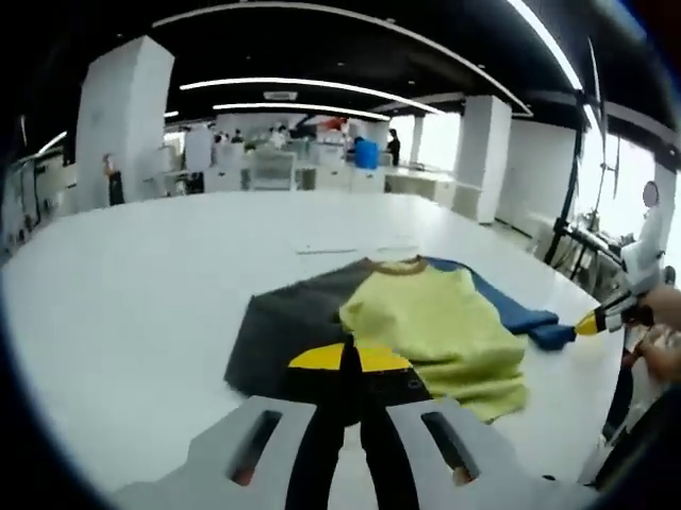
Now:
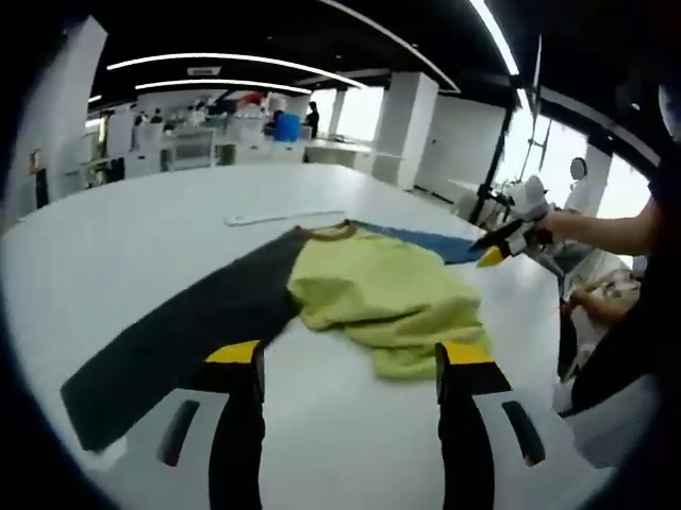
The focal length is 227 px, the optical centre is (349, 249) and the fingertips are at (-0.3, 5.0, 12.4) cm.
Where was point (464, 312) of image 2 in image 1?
[504, 365]
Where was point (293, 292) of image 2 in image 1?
[344, 324]
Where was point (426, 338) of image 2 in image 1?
[457, 388]
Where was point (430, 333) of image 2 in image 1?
[463, 383]
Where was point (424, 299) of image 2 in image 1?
[464, 347]
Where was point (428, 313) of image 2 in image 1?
[465, 363]
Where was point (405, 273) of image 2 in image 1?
[461, 321]
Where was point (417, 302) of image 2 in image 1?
[456, 350]
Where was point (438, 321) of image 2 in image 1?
[474, 372]
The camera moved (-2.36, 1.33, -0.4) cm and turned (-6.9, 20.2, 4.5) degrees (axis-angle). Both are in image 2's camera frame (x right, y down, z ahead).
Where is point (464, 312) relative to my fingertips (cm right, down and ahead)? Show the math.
Same point in image 1: (504, 365)
Lens distortion: too large to triangulate
Estimated depth ~ 23.3 cm
Right of the camera ~ 13.4 cm
Down from the camera ~ 7.4 cm
From the fingertips = (right, down, depth) - fingertips = (13.4, 7.4, 23.3) - (-0.3, 5.0, 12.4) = (13.7, 2.4, 10.9) cm
If I closed now, would that point be between the fingertips? no
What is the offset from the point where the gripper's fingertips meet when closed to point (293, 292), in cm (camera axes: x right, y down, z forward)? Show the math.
Same point in image 1: (344, 324)
Lens distortion: too large to triangulate
Estimated depth ~ 24.3 cm
Right of the camera ~ -6.3 cm
Down from the camera ~ 4.8 cm
From the fingertips = (right, down, depth) - fingertips = (-6.3, 4.8, 24.3) - (-0.3, 5.0, 12.4) = (-6.0, -0.2, 11.9) cm
If I closed now, would that point be between the fingertips? no
